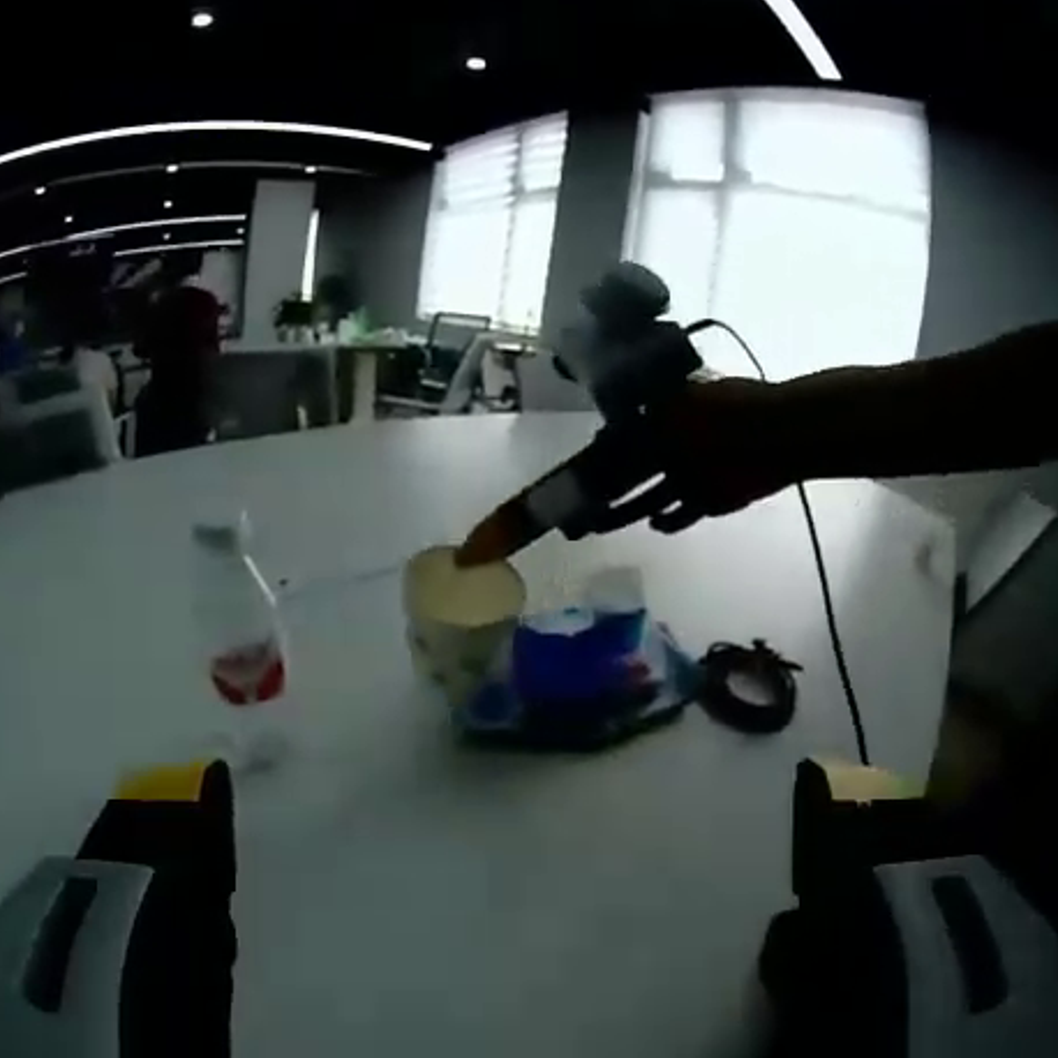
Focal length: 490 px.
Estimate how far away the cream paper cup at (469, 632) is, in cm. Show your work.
True size: about 6.3 cm
Edge pixels: (406, 613), (510, 644)
Size in the image = sqrt((510 - 406)^2 + (644 - 613)^2) = 109 px
Distance from the camera = focal length * true size / size in the image = 490 * 6.3 / 109 = 28.3 cm
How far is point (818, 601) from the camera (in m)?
0.53
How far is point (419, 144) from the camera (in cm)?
365.2
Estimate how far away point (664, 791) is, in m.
0.30
